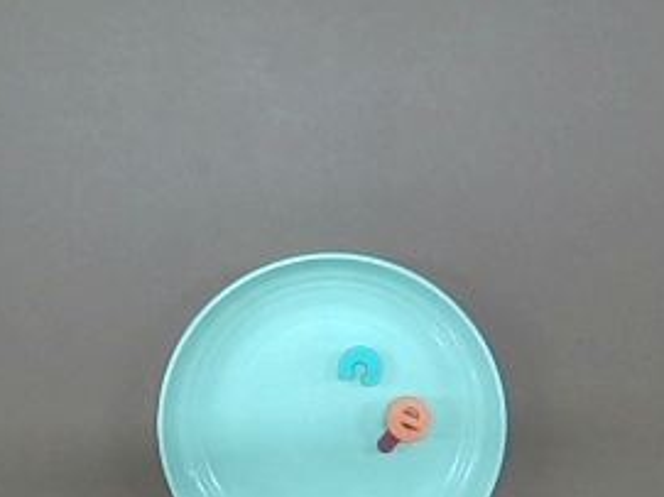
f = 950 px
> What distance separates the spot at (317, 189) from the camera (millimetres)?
557
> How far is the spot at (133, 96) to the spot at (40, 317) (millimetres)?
139
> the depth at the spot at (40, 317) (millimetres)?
550
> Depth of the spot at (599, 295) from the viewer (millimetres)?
564
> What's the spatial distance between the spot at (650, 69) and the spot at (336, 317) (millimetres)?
232
